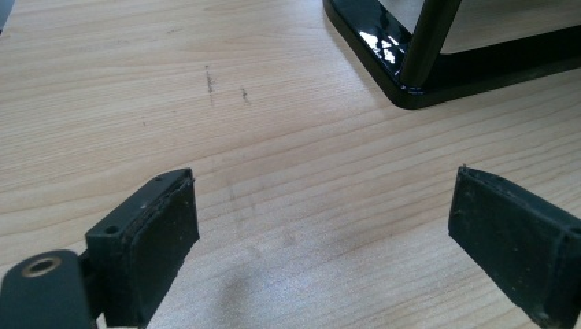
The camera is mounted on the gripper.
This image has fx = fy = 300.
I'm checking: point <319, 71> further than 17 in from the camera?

No.

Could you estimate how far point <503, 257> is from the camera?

About 2.7 in.

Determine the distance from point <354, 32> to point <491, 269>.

About 7.2 in.

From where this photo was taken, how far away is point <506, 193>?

About 2.6 in.

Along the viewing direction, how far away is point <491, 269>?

About 2.9 in.

